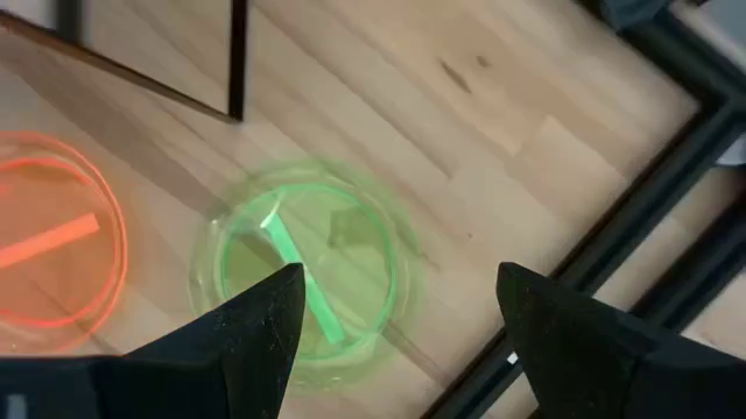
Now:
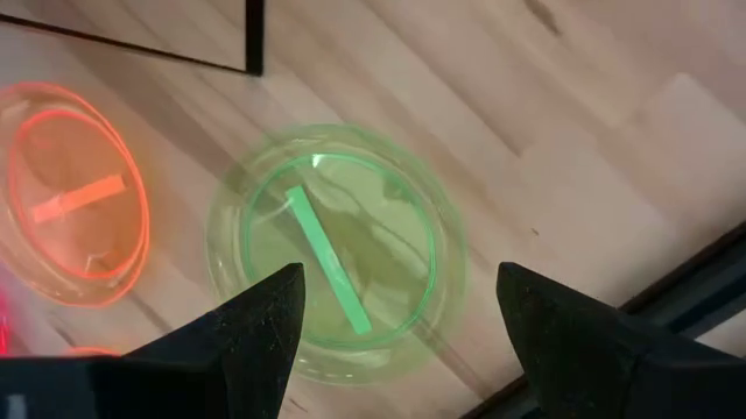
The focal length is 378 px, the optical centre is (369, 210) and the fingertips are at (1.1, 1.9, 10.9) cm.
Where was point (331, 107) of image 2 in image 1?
[301, 146]
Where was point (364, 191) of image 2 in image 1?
[332, 214]
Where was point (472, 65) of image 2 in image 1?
[410, 112]
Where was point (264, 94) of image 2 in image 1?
[243, 138]
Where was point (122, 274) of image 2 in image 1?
[89, 316]
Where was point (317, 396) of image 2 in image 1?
[291, 403]
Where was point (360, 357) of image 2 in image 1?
[332, 365]
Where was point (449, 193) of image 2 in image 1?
[400, 209]
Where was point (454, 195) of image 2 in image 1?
[404, 210]
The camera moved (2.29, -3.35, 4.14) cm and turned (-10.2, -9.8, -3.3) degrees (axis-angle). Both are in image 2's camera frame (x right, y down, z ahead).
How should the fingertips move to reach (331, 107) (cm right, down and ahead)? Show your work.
Same point in image 1: (301, 146)
Lens distortion: small
Corrected for the turn = (301, 146) rotated by (10.2, 9.8, 3.3) degrees = (371, 73)
Disparity in x = 371 - 331 = 40 px
Pixels from centre = 371 - 369 = 2 px
Depth = (focal length × move right - pixels from centre × move ahead) / disparity = (378 × 2.29 - 2 × 4.14) / 40 = (865.62 - 8.28) / 40 = 857.34 / 40 = 21.4 cm
Right of the camera = (x - centre x) × depth / focal length = (331 - 369) × 21.4 / 378 = -2.2 cm
Down from the camera = (y - centre y) × depth / focal length = (107 - 210) × 21.4 / 378 = -5.8 cm
Offset = (right, down, depth) - fingertips = (-2.2, -5.8, 21.4) - (1.1, 1.9, 10.9) = (-3.3, -7.7, 10.5) cm
Between the fingers? no
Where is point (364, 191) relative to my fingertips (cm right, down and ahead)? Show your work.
Same point in image 1: (332, 214)
Lens distortion: small
Corrected for the turn = (332, 214) rotated by (10.2, 9.8, 3.3) degrees = (399, 146)
Disparity in y = 146 - 191 = -45 px
Pixels from centre = 146 - 210 = -64 px
Depth = (focal length × move down - pixels from centre × move ahead) / disparity = (378 × (-3.35) - (-64) × 4.14) / (-45) = (-1266.3 - (-264.96)) / (-45) = -1001.34 / (-45) = 22.3 cm
Right of the camera = (x - centre x) × depth / focal length = (364 - 369) × 22.3 / 378 = -0.3 cm
Down from the camera = (y - centre y) × depth / focal length = (191 - 210) × 22.3 / 378 = -1.1 cm
Offset = (right, down, depth) - fingertips = (-0.3, -1.1, 22.3) - (1.1, 1.9, 10.9) = (-1.4, -3.0, 11.4) cm
Between the fingers? no
